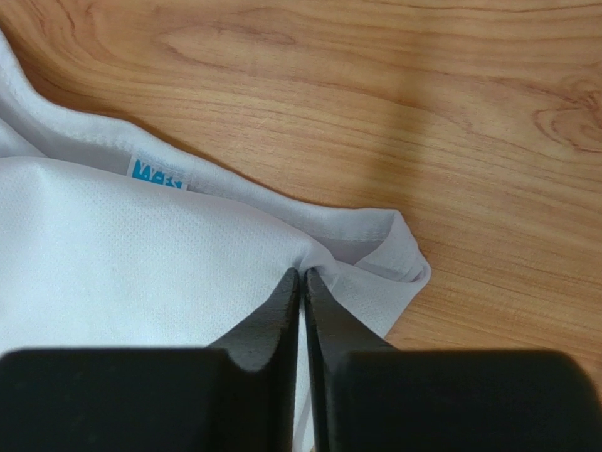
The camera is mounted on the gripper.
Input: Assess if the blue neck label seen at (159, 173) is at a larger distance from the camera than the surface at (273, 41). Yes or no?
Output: Yes.
